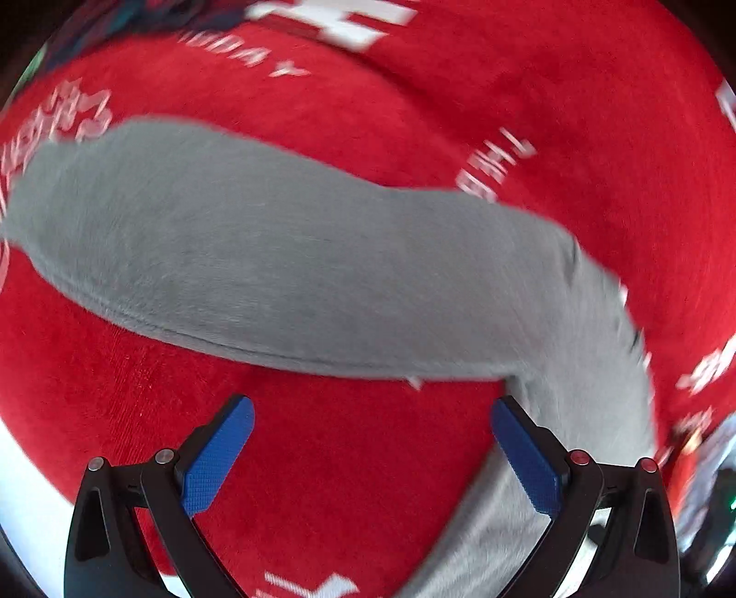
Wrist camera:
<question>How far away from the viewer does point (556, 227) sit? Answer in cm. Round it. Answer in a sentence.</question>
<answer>The range from the camera to point (556, 227) is 22 centimetres.</answer>
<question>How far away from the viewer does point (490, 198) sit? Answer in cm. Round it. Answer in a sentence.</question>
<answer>The range from the camera to point (490, 198) is 21 centimetres.</answer>
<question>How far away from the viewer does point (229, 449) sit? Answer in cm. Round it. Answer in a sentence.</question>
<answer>The range from the camera to point (229, 449) is 9 centimetres.</answer>
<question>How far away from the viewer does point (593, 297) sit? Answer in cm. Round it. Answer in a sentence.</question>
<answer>The range from the camera to point (593, 297) is 22 centimetres.</answer>
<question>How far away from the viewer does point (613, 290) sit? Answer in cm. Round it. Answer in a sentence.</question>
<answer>The range from the camera to point (613, 290) is 24 centimetres.</answer>
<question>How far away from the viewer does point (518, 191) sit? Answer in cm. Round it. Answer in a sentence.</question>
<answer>The range from the camera to point (518, 191) is 22 centimetres.</answer>
